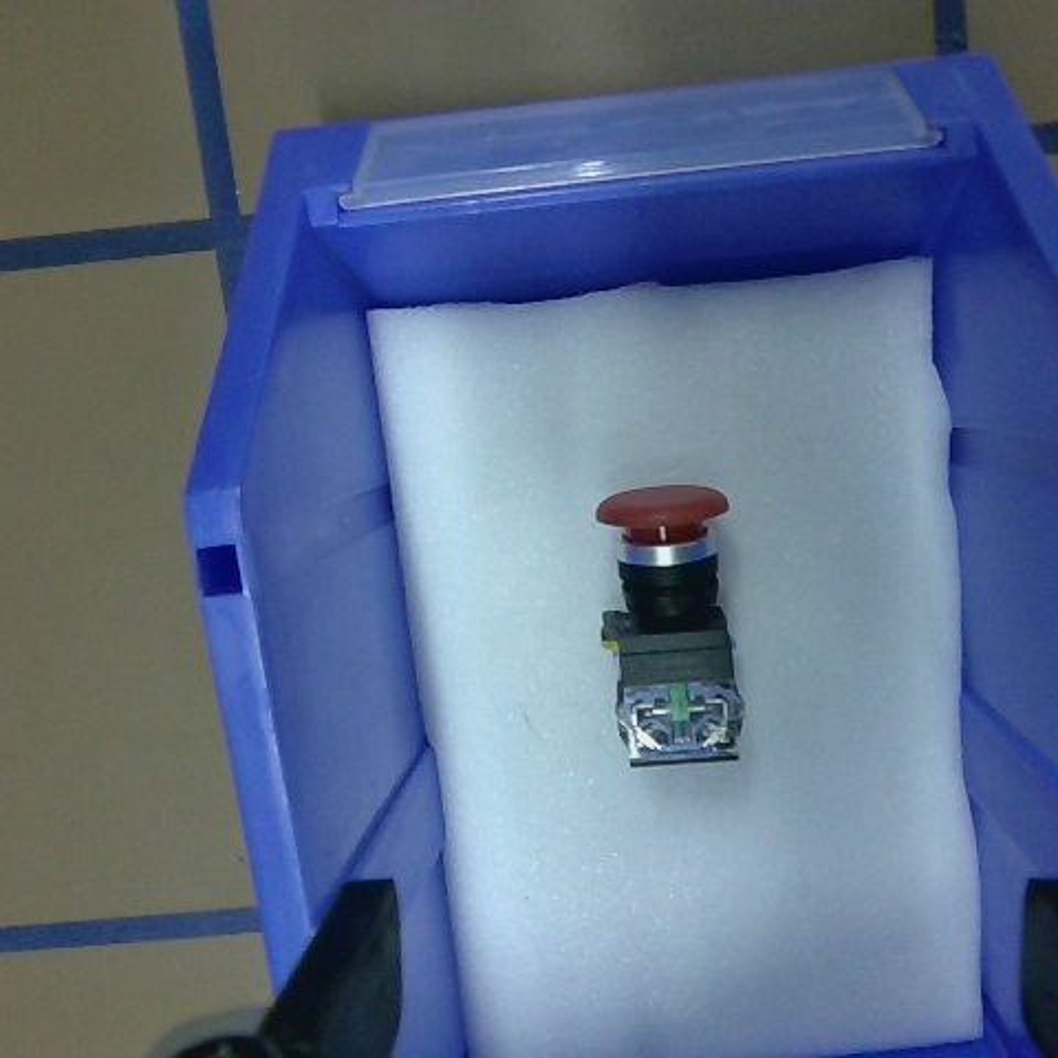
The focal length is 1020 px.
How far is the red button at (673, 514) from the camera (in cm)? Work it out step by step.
Physical size ~ 3.5 cm
Opposite edges: (596, 514), (719, 514)
Apparent size = 719 - 596 = 123 px
Distance = focal length * physical size / apparent size = 1020 * 3.5 / 123 = 29.0 cm
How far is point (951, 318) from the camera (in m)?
0.297
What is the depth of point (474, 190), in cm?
26.8
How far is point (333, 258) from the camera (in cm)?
28.0
